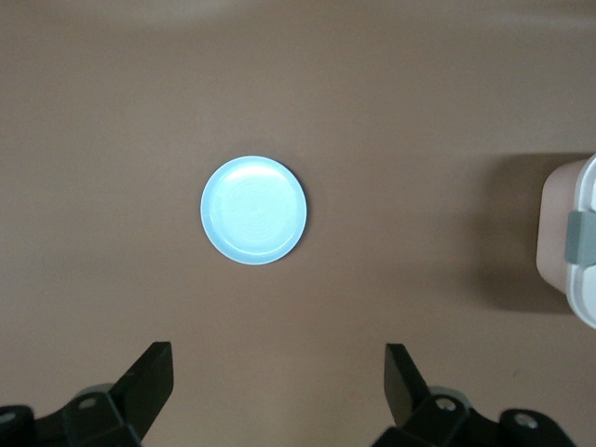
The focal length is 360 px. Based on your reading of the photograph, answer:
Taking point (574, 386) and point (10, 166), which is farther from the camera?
point (10, 166)

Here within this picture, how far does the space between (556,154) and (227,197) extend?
536mm

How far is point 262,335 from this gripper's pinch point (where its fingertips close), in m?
0.517

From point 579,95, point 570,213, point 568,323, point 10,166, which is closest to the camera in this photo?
point 570,213

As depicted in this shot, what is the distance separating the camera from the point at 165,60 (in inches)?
24.46

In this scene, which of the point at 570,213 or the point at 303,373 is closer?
the point at 570,213

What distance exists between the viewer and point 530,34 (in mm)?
543

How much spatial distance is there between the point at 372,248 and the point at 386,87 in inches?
10.41

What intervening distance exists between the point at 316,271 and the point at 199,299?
0.224 meters

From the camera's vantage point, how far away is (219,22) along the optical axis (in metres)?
0.602

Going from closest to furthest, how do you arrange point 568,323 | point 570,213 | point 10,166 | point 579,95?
point 570,213
point 579,95
point 568,323
point 10,166

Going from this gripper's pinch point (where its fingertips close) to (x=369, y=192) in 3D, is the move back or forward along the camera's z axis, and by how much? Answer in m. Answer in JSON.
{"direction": "forward", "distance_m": 0.440}

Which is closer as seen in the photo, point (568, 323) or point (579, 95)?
point (579, 95)

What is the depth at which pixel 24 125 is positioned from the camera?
670 millimetres

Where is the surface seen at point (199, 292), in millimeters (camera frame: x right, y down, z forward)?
(-187, 121, 665)

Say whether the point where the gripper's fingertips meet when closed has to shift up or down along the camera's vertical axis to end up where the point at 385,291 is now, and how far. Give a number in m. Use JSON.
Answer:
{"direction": "down", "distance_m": 0.049}

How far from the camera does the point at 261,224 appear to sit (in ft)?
2.073

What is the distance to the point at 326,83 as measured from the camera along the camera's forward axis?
59.2 centimetres

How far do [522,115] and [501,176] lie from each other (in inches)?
3.83

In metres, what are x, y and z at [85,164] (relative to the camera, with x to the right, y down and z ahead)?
(-0.400, -0.117, 0.664)

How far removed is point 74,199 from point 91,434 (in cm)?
70.2

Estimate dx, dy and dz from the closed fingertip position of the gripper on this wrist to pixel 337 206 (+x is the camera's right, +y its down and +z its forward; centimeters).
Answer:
(7.2, -9.8, 45.0)

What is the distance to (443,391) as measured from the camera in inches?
4.48

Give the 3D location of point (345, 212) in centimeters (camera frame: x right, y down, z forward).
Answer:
(7.5, -2.5, 61.4)

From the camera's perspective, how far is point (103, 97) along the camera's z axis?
25.34 inches

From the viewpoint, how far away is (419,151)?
0.586 m

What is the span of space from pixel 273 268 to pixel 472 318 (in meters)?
0.350
